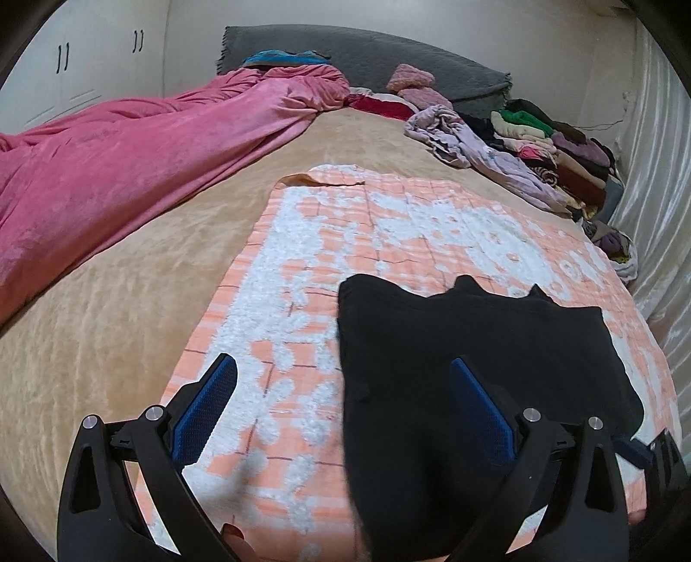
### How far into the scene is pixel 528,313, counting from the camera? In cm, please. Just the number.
25.9

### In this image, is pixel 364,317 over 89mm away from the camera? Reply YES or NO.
YES

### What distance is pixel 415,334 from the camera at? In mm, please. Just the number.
211

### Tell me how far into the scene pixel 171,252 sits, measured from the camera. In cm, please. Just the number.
26.9

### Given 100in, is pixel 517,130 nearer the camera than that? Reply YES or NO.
YES

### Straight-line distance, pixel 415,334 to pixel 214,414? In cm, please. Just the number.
16.7

